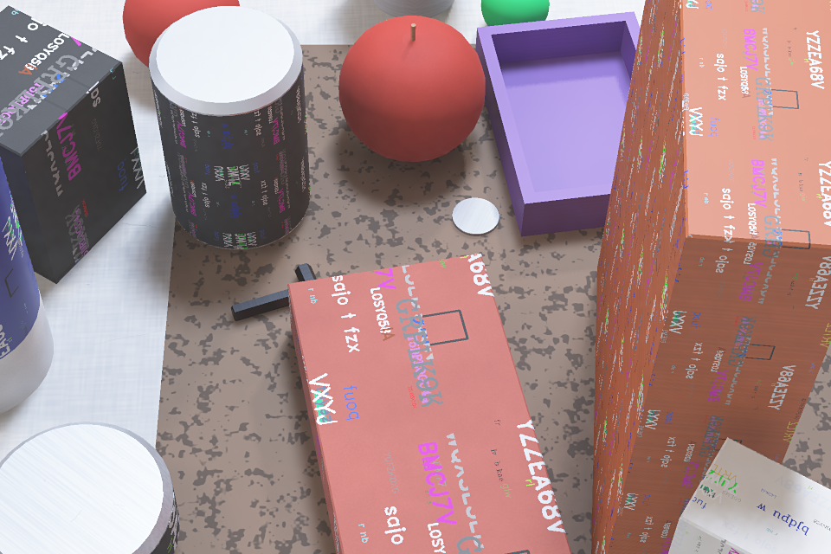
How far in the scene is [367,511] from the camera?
674 millimetres

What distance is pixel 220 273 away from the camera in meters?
0.801

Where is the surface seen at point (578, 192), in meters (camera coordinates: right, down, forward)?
(0.085, -0.044, 0.803)

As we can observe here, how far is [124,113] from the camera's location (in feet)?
2.551

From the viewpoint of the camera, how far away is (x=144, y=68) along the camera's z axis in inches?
35.07

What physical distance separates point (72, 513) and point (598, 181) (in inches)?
13.26

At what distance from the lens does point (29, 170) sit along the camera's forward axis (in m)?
0.728

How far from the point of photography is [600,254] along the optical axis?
2.602 ft

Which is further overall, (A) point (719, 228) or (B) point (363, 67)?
(B) point (363, 67)

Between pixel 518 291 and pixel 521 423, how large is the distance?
0.366 ft

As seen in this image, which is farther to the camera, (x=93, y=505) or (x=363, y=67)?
(x=363, y=67)

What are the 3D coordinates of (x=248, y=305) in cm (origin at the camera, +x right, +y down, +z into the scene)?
(-8.4, 1.5, 77.9)

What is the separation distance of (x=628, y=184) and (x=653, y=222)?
10.8 centimetres

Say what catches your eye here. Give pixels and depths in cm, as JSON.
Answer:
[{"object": "coin", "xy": [475, 216], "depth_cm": 82.4}, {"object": "hex key", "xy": [272, 299], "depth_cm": 78.2}]

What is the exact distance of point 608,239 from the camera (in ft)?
2.450

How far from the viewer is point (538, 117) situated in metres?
0.868

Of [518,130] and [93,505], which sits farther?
[518,130]

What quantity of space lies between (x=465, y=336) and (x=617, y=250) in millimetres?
87
